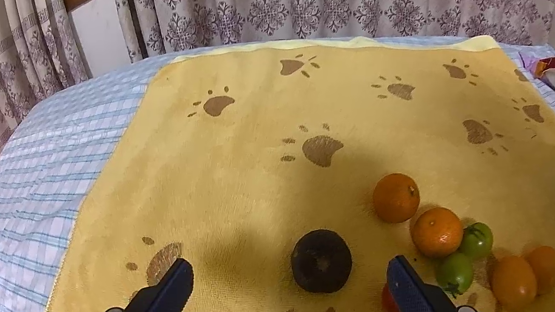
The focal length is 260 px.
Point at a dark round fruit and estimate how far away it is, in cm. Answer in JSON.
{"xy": [321, 260], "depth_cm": 15.3}
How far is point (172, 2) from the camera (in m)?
0.492
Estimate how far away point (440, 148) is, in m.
0.233
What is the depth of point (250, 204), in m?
0.208
